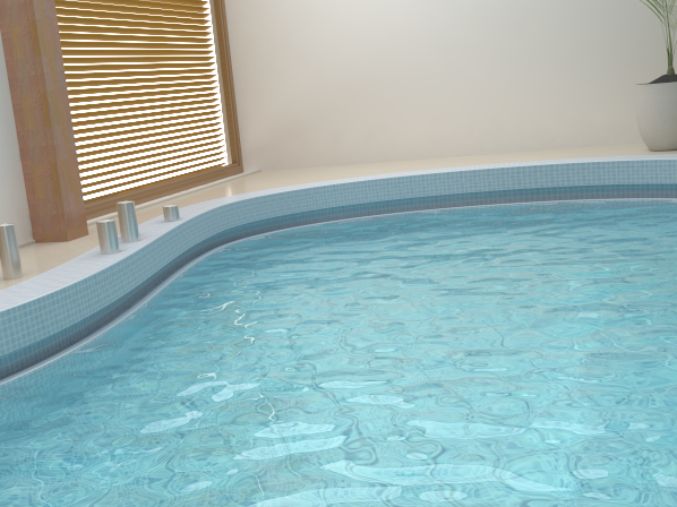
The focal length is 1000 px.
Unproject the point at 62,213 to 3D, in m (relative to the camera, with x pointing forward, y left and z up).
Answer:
(7.34, 2.03, 0.29)

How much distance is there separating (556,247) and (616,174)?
2.20 m

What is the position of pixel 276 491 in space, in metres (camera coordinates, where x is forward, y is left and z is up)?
(3.04, 0.19, -0.73)

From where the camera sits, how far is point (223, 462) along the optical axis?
131 inches

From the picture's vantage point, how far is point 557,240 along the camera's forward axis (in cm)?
698

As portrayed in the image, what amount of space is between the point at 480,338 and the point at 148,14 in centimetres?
721

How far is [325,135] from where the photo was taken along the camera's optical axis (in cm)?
1186

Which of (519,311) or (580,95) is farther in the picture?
(580,95)

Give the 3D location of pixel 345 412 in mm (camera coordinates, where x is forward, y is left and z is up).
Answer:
(3736, -27, -596)

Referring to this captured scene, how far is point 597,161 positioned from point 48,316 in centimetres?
539

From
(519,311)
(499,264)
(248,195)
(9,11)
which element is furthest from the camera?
(248,195)

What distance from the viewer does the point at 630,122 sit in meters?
10.9

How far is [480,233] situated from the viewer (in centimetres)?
758

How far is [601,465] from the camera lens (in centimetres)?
303

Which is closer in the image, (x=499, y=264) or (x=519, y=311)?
(x=519, y=311)

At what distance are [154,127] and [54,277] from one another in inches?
212

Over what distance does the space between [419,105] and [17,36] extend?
17.7ft

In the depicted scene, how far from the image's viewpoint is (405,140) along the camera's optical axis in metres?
11.6

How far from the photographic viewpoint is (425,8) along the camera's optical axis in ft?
37.0

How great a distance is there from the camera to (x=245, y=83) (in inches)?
473

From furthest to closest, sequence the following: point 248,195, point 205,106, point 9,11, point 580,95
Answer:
point 205,106 → point 580,95 → point 248,195 → point 9,11

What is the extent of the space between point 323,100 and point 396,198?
3.06 meters
